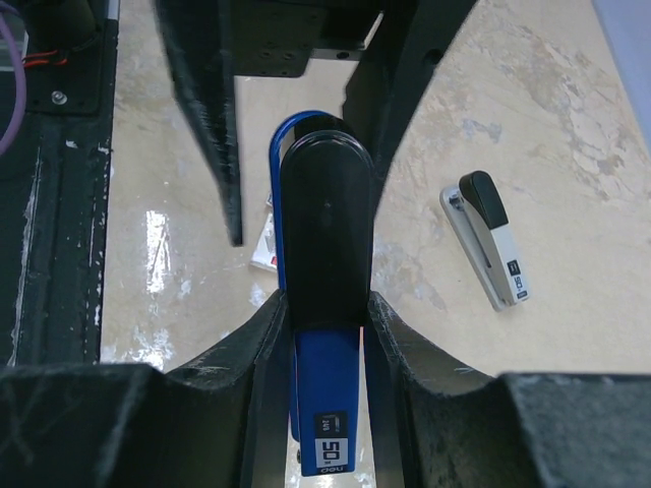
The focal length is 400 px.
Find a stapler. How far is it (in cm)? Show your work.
Pixel: (473, 205)
Opposite edges: (460, 179), (521, 301)
Size in pixels = sqrt((521 - 460)^2 + (301 - 179)^2) = 136 px
Physical size ≈ 14.3 cm
Distance from the camera = focal length * physical size / size in pixels = 400 * 14.3 / 136 = 42.1 cm
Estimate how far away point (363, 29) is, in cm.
16.4
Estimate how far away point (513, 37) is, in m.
0.581
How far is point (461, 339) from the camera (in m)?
0.422
